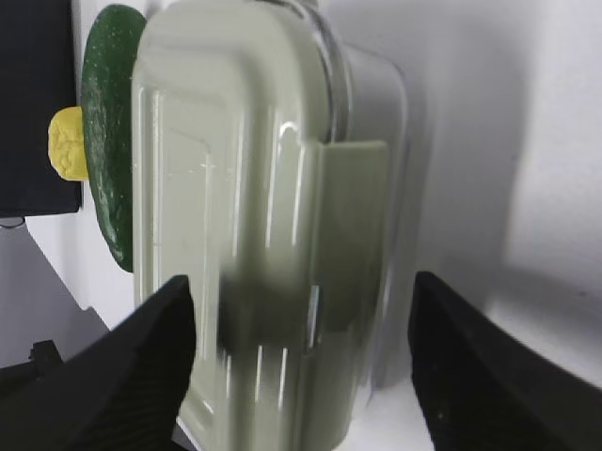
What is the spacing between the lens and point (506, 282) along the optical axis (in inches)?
4.96

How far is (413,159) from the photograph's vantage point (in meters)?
0.146

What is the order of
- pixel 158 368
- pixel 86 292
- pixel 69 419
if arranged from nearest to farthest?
1. pixel 69 419
2. pixel 158 368
3. pixel 86 292

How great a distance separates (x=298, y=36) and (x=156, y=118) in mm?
69

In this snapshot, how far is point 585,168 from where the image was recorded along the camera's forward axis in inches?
4.23

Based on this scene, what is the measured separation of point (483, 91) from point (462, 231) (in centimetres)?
4.0

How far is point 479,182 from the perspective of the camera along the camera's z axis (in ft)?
0.424

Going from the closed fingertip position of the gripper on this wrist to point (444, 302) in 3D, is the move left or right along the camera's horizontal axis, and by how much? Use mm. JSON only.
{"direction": "right", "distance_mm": 32}

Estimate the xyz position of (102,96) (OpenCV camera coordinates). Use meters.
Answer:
(-0.121, -0.068, 0.280)

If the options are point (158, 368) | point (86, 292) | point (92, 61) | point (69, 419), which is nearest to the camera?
point (69, 419)

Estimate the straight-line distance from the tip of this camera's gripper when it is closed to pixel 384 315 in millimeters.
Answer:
52

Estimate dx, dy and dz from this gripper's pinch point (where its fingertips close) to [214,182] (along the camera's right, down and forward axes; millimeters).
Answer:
(-22, -32, 1)

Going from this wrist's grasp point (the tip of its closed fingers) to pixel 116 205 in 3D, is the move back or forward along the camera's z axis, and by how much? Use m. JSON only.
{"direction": "forward", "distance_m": 0.176}

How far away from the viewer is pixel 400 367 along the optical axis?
159mm

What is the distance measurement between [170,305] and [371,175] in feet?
0.176

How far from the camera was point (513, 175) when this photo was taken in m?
0.121

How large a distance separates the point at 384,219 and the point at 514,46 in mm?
55

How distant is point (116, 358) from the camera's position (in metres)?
0.080

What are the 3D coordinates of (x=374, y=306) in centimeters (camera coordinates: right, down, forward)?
(2.0, 2.8, 13.1)

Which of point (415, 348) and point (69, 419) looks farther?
point (415, 348)

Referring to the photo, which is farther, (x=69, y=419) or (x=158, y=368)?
(x=158, y=368)

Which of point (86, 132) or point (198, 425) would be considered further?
point (86, 132)

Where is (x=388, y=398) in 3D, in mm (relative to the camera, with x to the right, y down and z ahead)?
(31, 68, 165)

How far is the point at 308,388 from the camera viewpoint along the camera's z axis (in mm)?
118

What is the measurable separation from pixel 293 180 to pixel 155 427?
5.7cm

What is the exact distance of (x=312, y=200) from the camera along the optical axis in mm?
103

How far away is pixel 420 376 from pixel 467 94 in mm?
76
